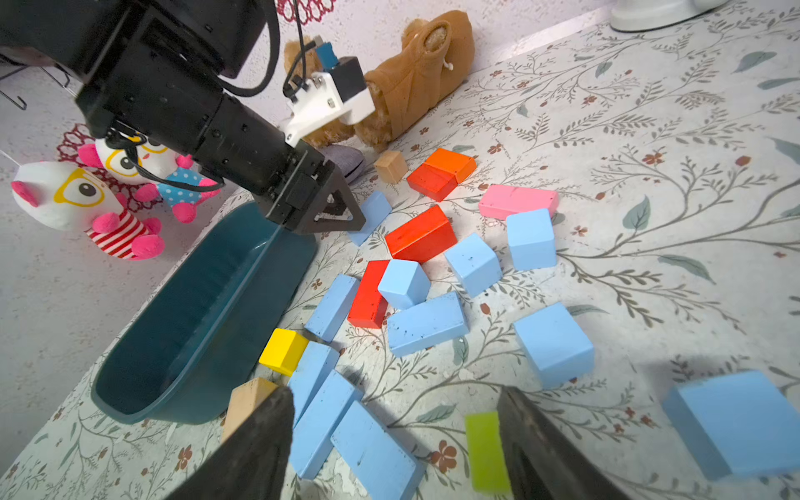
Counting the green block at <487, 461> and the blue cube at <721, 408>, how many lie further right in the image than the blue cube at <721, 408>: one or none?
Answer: none
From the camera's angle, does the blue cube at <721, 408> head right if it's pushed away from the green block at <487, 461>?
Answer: yes
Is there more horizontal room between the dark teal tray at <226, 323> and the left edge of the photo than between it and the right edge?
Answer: no
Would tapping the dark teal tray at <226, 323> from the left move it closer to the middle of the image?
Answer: yes
